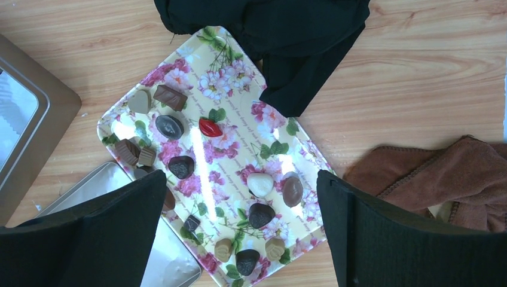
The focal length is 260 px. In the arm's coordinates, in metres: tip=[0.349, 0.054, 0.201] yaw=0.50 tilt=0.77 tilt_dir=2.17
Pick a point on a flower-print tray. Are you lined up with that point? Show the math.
Flower-print tray: at (265, 144)
Where the gripper would land if lowered straight down: (259, 143)
Gap right in the image ≈ 0.006 m
Gap up in the image ≈ -0.001 m
Image right, in the arm's axes = (cos(yaw), sin(yaw)) = (cos(0.50), sin(0.50)) = (0.878, 0.479)
Image up, in the arm's axes = (-sin(yaw), cos(yaw)) = (-0.479, 0.878)
Move = gap right · image right + gap up · image up = 0.006 · (0.878, 0.479) + (-0.001) · (-0.479, 0.878) = (0.006, 0.002) m
Target = tip + move = (0.349, 0.054) + (0.006, 0.002) = (0.355, 0.056) m
Length of the move = √(0.006² + 0.002²) = 0.006 m
Lined up (within 0.02 m)? 0.006 < 0.02, so yes
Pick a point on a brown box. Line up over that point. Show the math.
Brown box: at (58, 104)
Where the gripper would land if lowered straight down: (259, 143)
Gap right in the image ≈ -0.239 m
Gap up in the image ≈ 0.048 m
Image right, in the arm's axes = (cos(yaw), sin(yaw)) = (cos(0.50), sin(0.50)) = (0.878, 0.479)
Image up, in the arm's axes = (-sin(yaw), cos(yaw)) = (-0.479, 0.878)
Move = gap right · image right + gap up · image up = -0.239 · (0.878, 0.479) + 0.048 · (-0.479, 0.878) = (-0.233, -0.072) m
Target = tip + move = (0.349, 0.054) + (-0.233, -0.072) = (0.116, -0.018) m
Length of the move = √((-0.233)² + (-0.072)²) = 0.244 m
Lined up before the move (within 0.02 m)? 0.244 ≥ 0.02, so no
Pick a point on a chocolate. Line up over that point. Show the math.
Chocolate: at (168, 95)
Where the gripper would land if lowered straight down: (259, 143)
Gap right in the image ≈ -0.110 m
Gap up in the image ≈ 0.059 m
Image right, in the arm's axes = (cos(yaw), sin(yaw)) = (cos(0.50), sin(0.50)) = (0.878, 0.479)
Image up, in the arm's axes = (-sin(yaw), cos(yaw)) = (-0.479, 0.878)
Move = gap right · image right + gap up · image up = -0.110 · (0.878, 0.479) + 0.059 · (-0.479, 0.878) = (-0.125, -0.001) m
Target = tip + move = (0.349, 0.054) + (-0.125, -0.001) = (0.224, 0.053) m
Length of the move = √((-0.125)² + (-0.001)²) = 0.125 m
Lined up before the move (within 0.02 m)? 0.125 ≥ 0.02, so no
